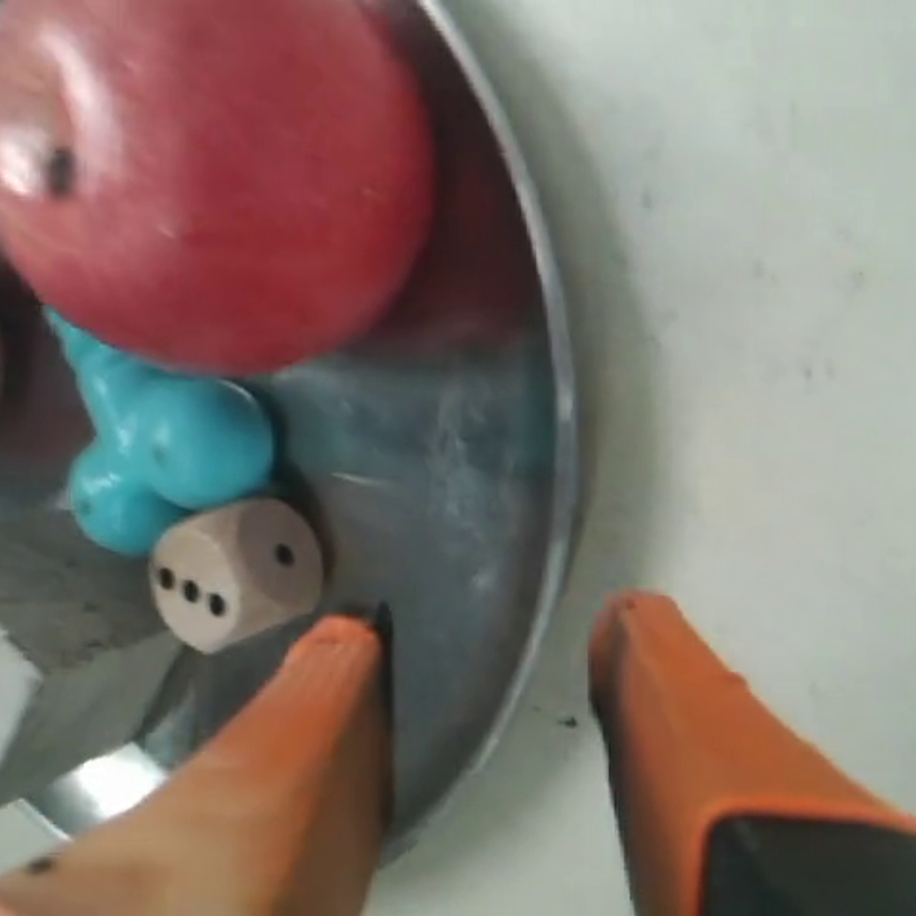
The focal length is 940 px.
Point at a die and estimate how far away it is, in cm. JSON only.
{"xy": [237, 571], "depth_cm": 20.2}
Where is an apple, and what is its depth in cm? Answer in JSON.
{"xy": [203, 170], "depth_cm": 14.3}
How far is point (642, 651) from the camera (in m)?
0.10
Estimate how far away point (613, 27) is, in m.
0.19
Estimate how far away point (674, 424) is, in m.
0.19
